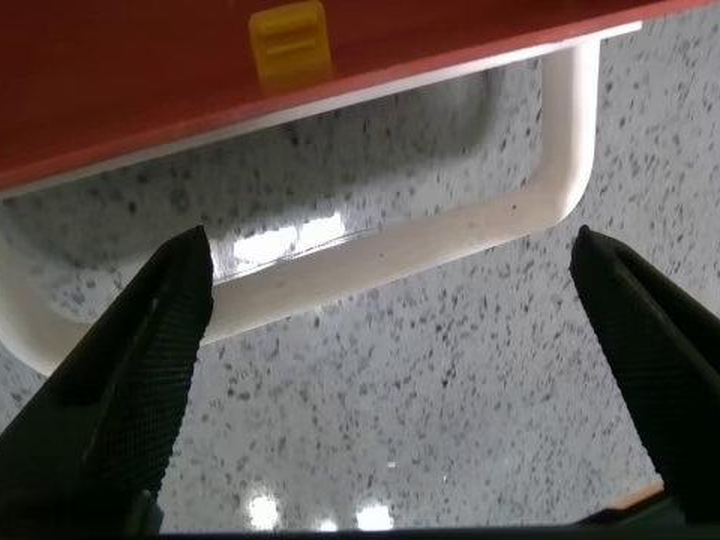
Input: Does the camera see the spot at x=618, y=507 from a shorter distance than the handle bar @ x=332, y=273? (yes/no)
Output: no
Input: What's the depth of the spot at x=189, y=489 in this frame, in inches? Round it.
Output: 7 in
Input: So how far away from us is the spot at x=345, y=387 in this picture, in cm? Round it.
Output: 19 cm
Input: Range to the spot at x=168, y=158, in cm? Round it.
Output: 13 cm
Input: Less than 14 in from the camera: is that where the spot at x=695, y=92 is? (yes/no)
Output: yes
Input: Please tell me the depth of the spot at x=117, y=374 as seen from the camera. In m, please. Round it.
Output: 0.08 m
